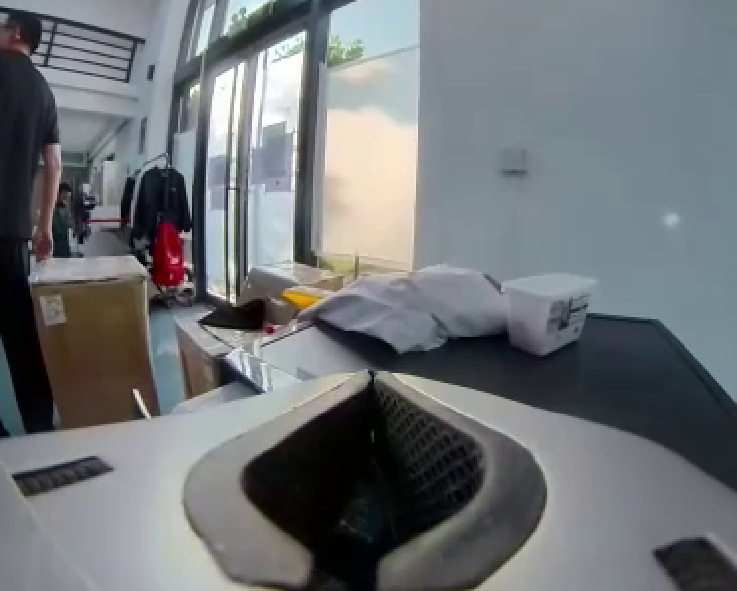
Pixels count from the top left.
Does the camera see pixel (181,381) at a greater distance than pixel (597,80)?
yes
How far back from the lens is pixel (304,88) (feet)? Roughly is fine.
5
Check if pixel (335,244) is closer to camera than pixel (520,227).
no
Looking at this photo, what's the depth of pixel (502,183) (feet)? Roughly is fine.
3
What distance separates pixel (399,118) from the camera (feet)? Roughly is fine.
5
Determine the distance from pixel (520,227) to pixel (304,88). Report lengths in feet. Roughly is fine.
5
